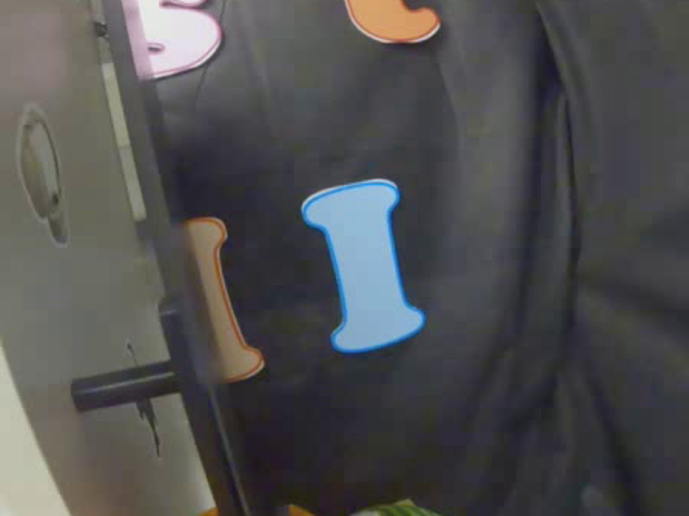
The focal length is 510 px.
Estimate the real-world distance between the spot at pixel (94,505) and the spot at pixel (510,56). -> About 23.4 inches.
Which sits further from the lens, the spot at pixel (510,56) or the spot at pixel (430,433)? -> Probably the spot at pixel (430,433).
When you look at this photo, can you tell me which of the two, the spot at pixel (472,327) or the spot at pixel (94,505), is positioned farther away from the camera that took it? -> Looks like the spot at pixel (472,327).
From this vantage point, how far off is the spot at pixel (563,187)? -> About 20.6 inches from the camera.
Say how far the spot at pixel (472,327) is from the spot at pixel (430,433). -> Straight line: 6.8 inches.
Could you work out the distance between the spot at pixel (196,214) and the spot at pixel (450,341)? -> ~13.7 inches
